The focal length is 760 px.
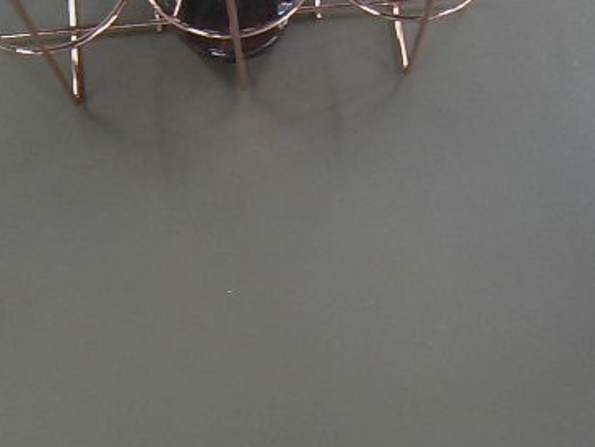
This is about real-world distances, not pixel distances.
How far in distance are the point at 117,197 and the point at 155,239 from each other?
0.03 m

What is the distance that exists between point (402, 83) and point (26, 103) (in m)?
0.20

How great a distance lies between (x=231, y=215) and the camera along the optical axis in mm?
397

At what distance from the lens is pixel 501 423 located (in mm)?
370

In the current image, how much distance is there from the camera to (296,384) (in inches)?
14.73

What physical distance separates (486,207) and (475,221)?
0.01 meters

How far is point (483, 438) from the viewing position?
0.37m

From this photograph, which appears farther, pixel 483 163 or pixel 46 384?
pixel 483 163

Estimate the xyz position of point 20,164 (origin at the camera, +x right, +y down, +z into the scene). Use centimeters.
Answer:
(-14.6, -3.1, 40.3)

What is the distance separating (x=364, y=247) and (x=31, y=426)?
0.620 ft

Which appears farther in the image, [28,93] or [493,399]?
[28,93]

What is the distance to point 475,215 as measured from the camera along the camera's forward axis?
1.309ft

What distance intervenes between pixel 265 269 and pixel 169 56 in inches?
5.12

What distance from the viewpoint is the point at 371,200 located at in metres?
0.40

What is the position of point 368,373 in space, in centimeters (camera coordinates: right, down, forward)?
(3.6, 7.5, 37.6)

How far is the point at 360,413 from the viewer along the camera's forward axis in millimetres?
371

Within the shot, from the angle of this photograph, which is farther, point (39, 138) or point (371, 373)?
point (39, 138)

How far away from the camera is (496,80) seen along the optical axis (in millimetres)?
420

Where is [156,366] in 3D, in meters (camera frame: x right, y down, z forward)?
(-0.070, 0.072, 0.376)

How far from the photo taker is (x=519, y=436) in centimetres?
36.8

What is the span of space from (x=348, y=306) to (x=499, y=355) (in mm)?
81
